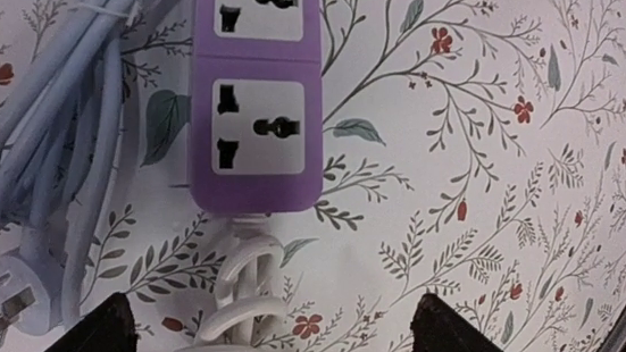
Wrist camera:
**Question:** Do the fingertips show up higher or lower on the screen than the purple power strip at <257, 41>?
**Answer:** lower

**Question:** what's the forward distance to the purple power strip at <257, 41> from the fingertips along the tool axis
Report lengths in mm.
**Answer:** 77 mm

